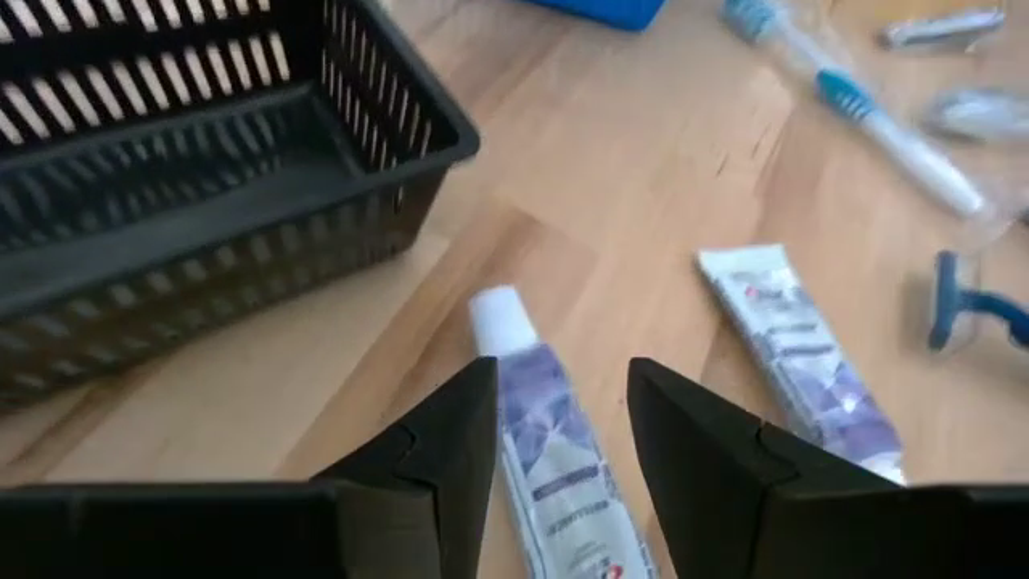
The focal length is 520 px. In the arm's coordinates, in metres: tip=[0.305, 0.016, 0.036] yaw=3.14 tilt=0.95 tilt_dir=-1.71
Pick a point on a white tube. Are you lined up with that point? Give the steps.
White tube: pixel (544, 433)
Going straight down, the gripper lands at: (538, 428)
Error right in the image ~ 0.002 m
Error up in the image ~ 0.000 m
Image right, in the arm's axes = (cos(yaw), sin(yaw)) = (cos(3.14), sin(3.14)) = (-1.000, 0.002)
Image up, in the arm's axes = (-sin(yaw), cos(yaw)) = (-0.002, -1.000)
Move = error right * image right + error up * image up = 0.002 * (-1.000, 0.002) + 0.000 * (-0.002, -1.000) = (-0.002, 0.000) m
Target = tip + move = (0.305, 0.016) + (-0.002, 0.000) = (0.303, 0.016) m
Distance to move = sqrt((-0.002)**2 + 0.000**2) = 0.002 m
Lined up (within 0.02 m)? 0.002 < 0.02, so yes
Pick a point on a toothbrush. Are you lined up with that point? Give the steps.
Toothbrush: pixel (877, 119)
Going straight down, the gripper lands at: (538, 428)
Error right in the image ~ 0.165 m
Error up in the image ~ 0.157 m
Image right, in the arm's axes = (cos(yaw), sin(yaw)) = (cos(3.14), sin(3.14)) = (-1.000, 0.002)
Image up, in the arm's axes = (-sin(yaw), cos(yaw)) = (-0.002, -1.000)
Move = error right * image right + error up * image up = 0.165 * (-1.000, 0.002) + 0.157 * (-0.002, -1.000) = (-0.165, -0.157) m
Target = tip + move = (0.305, 0.016) + (-0.165, -0.157) = (0.140, -0.141) m
Distance to move = sqrt((-0.165)**2 + (-0.157)**2) = 0.228 m
Lined up (within 0.02 m)? 0.228 >= 0.02, so no
